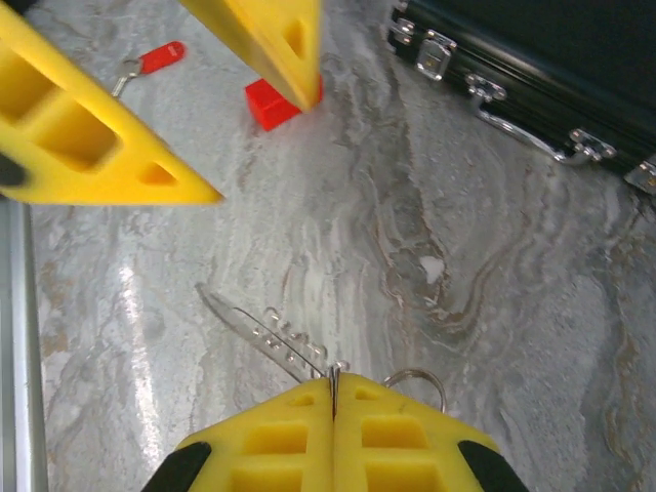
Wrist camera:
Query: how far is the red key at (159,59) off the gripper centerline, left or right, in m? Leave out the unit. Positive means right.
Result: -0.157
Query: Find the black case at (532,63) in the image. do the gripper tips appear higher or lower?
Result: lower
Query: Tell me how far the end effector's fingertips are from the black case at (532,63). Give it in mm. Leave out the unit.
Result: 307
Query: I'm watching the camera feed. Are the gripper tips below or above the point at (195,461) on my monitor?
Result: above
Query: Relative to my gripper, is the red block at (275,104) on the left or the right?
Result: left
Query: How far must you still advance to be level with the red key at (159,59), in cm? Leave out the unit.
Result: 33.7
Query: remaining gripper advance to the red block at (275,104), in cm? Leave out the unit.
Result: 27.3
